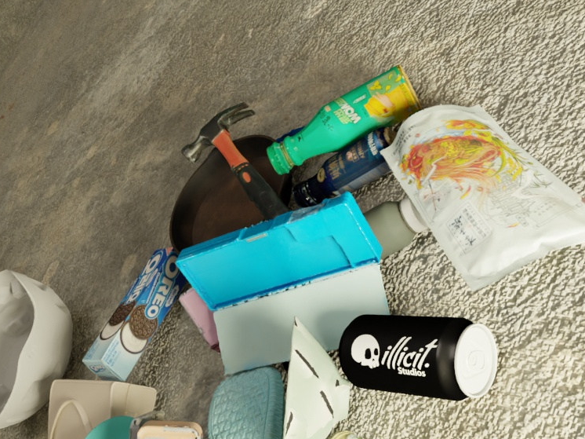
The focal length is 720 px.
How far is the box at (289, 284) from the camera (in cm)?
86.8
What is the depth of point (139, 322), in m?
1.075
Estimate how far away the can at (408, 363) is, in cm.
72.8
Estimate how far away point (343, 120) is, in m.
0.932
